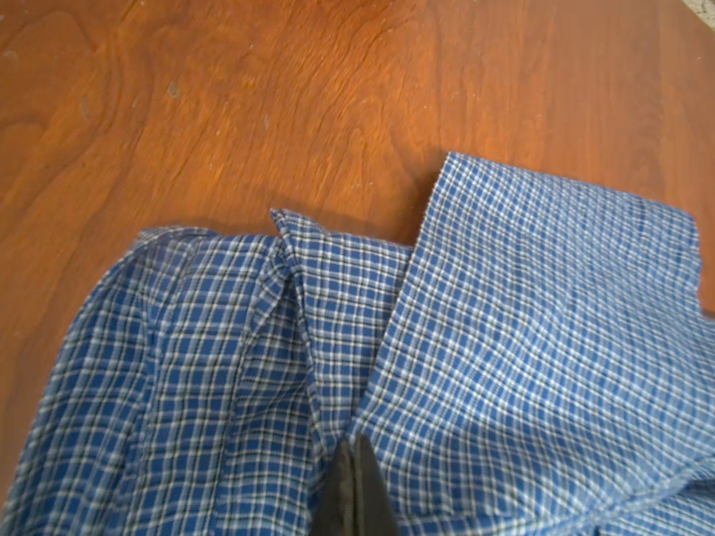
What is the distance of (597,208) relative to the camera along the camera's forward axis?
0.703 ft

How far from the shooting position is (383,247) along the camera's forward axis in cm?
14.3

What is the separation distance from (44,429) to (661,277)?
348mm

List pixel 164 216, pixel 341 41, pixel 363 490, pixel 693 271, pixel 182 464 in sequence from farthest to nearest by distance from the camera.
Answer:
pixel 693 271 > pixel 341 41 > pixel 164 216 > pixel 182 464 > pixel 363 490

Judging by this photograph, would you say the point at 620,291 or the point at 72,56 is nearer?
the point at 72,56

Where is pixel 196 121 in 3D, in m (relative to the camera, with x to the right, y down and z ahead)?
(-0.075, -0.064, 0.142)

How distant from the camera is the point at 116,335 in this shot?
0.358 ft

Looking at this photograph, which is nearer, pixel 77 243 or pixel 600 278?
pixel 77 243

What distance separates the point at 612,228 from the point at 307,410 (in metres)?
0.24

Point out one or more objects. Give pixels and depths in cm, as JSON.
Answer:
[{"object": "light-blue checked shirt", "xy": [513, 325], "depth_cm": 14.3}]

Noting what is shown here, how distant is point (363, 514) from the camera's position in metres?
0.06

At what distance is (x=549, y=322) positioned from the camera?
0.15 m

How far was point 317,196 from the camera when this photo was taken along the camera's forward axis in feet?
0.51

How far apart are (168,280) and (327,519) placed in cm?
9.8

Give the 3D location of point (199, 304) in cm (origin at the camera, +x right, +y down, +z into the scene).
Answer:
(-6.2, 1.4, 11.7)

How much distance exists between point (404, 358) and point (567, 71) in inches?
10.81

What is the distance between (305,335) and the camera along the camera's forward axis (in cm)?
12.6

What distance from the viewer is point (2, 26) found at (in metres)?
0.12
